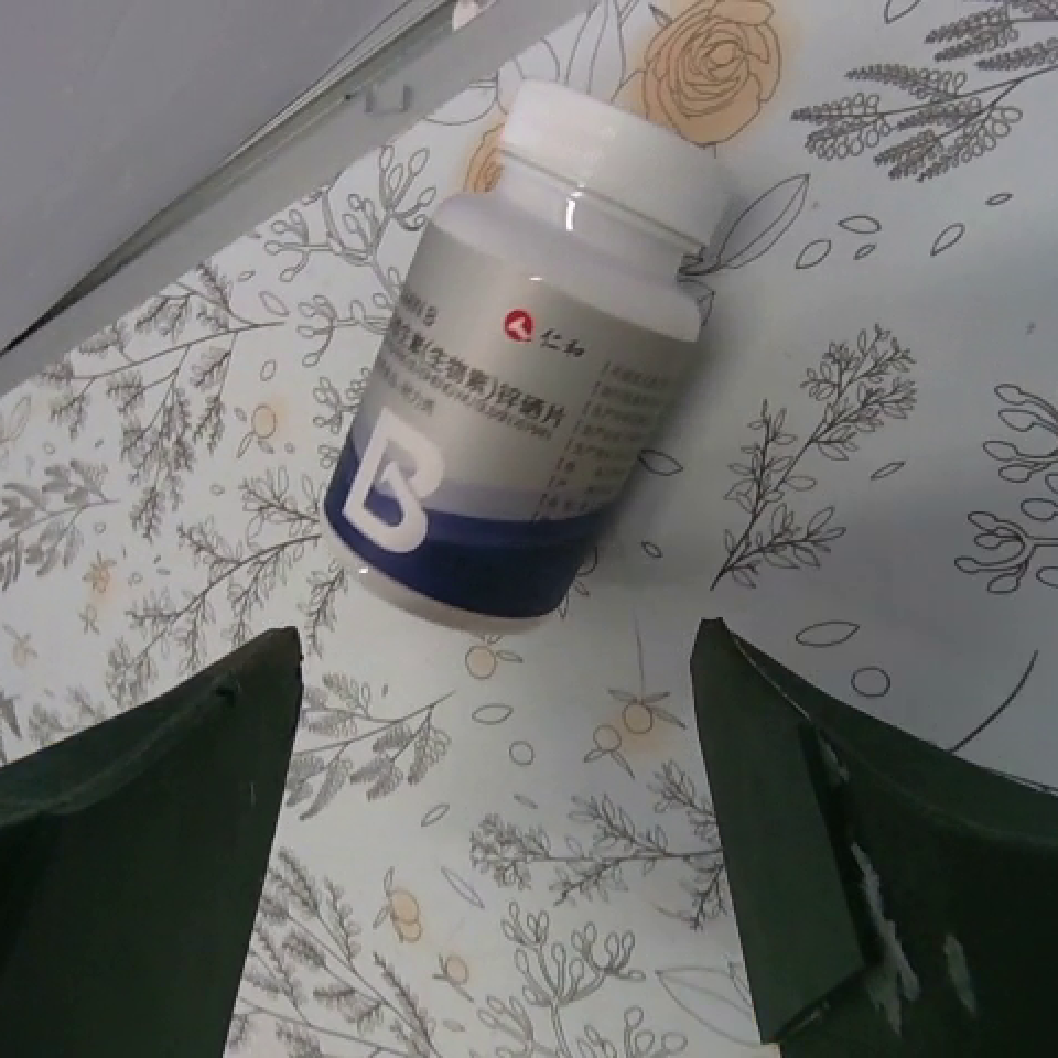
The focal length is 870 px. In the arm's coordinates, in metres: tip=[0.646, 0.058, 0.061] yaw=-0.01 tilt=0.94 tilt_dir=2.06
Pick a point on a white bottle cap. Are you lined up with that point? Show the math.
White bottle cap: pixel (624, 159)
Going straight down, the gripper lands at: (605, 616)
Gap right in the picture ≈ 0.025 m
Gap up in the picture ≈ 0.076 m
Picture right, in the arm's axes = (cos(yaw), sin(yaw)) = (cos(-0.01), sin(-0.01)) = (1.000, -0.010)
Picture up, in the arm's axes = (-sin(yaw), cos(yaw)) = (0.010, 1.000)
Move = gap right · picture right + gap up · picture up = 0.025 · (1.000, -0.010) + 0.076 · (0.010, 1.000) = (0.026, 0.076) m
New position = tip + move = (0.646, 0.058) + (0.026, 0.076) = (0.672, 0.134) m
Distance to move = √(0.026² + 0.076²) = 0.080 m
Lined up (within 0.02 m)? 0.080 ≥ 0.02, so no
